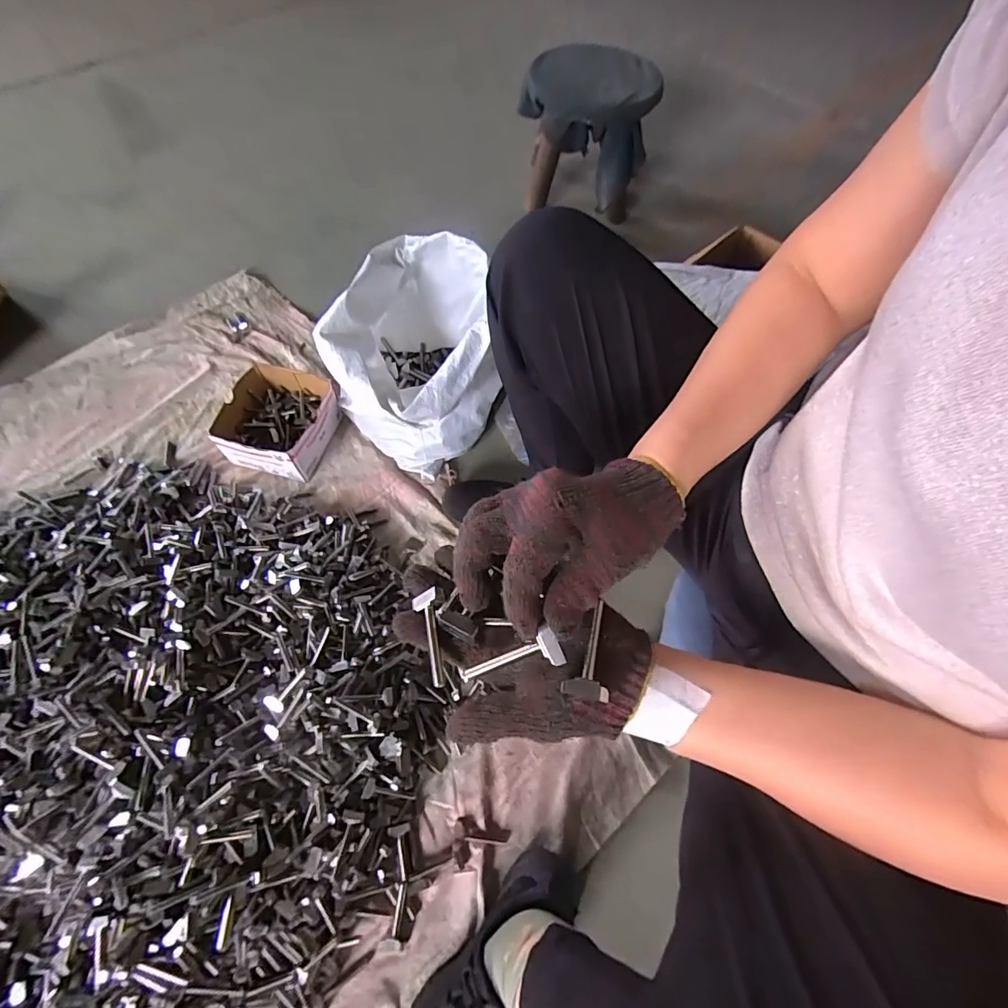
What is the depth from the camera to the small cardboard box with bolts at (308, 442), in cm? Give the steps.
Edges: (221, 408), (333, 437)
Actual span across the line of sight ≈ 18.1 cm
Apparent span = sqrt((333 - 221)^2 + (437 - 408)^2) = 116 px
Focal length ≈ 470 px
Distance = focal length * actual span / apparent span = 470 * 18.1 / 116 = 73.3 cm
